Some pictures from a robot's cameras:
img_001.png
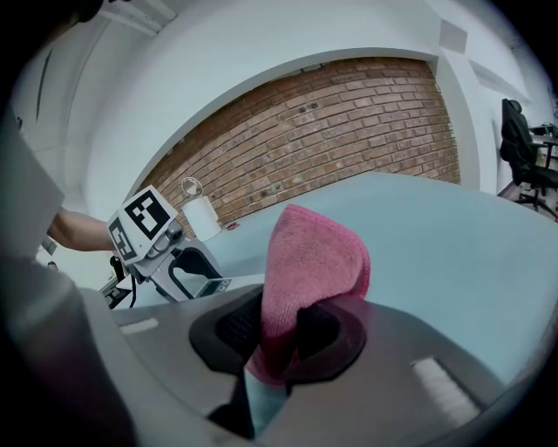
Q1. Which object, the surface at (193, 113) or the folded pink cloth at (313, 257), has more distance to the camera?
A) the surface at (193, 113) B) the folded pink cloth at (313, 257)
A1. A

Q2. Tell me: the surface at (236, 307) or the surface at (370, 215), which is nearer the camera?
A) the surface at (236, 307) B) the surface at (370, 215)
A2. A

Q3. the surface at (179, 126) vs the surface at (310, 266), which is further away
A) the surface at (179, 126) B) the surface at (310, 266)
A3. A

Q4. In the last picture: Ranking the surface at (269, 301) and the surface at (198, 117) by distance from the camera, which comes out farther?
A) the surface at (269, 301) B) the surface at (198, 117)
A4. B

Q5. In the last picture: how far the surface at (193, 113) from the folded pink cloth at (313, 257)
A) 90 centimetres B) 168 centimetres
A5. A

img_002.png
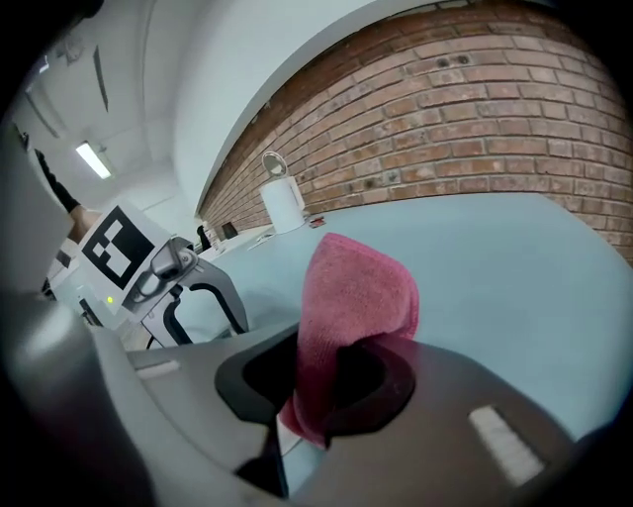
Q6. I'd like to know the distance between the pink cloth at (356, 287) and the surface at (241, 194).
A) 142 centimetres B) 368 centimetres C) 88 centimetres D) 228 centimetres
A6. A

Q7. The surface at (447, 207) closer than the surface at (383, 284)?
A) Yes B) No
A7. B

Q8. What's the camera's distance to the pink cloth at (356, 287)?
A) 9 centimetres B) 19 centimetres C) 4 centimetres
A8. A

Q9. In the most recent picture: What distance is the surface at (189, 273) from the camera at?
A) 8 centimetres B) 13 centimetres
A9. B

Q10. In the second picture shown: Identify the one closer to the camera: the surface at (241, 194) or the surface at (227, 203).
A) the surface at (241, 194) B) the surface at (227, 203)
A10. A

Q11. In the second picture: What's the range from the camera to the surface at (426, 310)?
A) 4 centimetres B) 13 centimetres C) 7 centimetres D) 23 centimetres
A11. B

